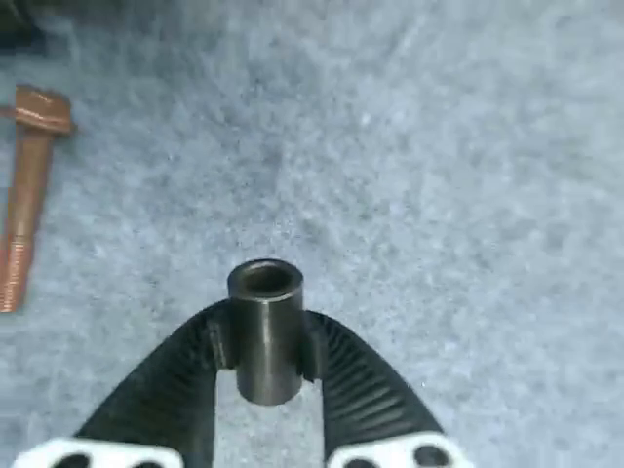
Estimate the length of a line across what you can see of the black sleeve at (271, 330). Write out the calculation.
Actual span ≈ 2.5 cm
Opposite edges: (210, 341), (308, 325)
Span in pixels = sqrt((308 - 210)^2 + (341 - 325)^2) = 99 px
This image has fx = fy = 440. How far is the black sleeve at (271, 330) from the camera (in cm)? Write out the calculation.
Depth = focal length * actual span / span in pixels = 440 * 2.5 / 99 = 11.1 cm
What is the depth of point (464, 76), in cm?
14.7
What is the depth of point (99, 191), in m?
0.144
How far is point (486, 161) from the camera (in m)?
0.154
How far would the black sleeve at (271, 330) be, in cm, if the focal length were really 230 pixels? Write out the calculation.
Depth = focal length * actual span / span in pixels = 230 * 2.5 / 99 = 5.8 cm
